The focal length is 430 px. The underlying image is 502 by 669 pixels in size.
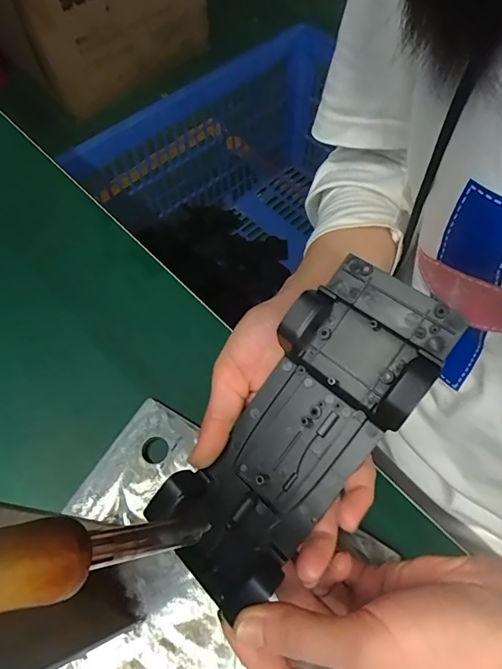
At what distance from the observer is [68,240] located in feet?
1.377

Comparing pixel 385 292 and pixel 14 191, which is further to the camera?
pixel 14 191

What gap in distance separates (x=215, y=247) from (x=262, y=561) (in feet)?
3.677

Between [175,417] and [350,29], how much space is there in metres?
0.263

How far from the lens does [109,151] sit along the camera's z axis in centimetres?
97.8

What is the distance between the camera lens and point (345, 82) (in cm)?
26.5

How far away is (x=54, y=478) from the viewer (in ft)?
1.550

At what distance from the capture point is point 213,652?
0.244 meters

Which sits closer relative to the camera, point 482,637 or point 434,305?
point 482,637

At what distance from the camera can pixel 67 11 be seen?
1376 mm

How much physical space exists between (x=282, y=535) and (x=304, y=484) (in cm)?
2.8

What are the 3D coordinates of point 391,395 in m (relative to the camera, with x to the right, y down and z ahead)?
(0.069, 0.030, 0.211)

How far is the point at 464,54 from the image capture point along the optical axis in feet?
0.625

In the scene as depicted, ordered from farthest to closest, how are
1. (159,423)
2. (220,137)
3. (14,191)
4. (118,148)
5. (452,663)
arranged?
(220,137) → (118,148) → (14,191) → (159,423) → (452,663)

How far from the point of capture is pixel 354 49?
250 millimetres

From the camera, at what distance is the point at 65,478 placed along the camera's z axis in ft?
1.564

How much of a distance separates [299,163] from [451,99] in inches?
51.58

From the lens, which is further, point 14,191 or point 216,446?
point 14,191

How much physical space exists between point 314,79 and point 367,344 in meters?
1.254

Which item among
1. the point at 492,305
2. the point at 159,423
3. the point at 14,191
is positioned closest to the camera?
the point at 492,305

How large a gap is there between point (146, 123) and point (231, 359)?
2.932 feet

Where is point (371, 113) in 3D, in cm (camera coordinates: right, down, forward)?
(8.0, -14.6, 28.5)

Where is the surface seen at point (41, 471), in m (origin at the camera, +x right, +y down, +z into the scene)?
(-0.227, 0.149, 0.468)
